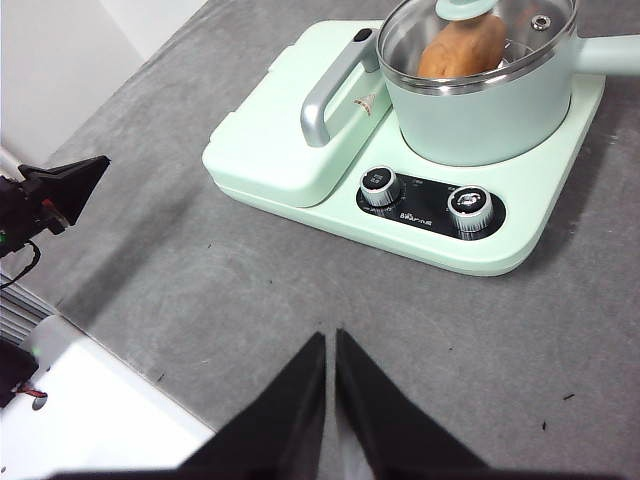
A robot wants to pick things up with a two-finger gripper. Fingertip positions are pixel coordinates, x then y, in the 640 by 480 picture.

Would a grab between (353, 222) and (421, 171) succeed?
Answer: No

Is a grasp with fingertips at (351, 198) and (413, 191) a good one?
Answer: Yes

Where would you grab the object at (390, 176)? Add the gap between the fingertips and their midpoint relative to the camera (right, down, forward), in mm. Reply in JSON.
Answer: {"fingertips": [[354, 181], [411, 198]], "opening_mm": 62, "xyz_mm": [49, -44, 408]}

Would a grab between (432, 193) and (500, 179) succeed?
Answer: No

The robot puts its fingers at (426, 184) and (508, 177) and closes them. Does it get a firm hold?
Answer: No

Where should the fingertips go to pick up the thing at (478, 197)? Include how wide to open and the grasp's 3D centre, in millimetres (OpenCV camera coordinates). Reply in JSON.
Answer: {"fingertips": [[436, 218], [506, 206]], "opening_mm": 54, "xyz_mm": [114, -21, 362]}

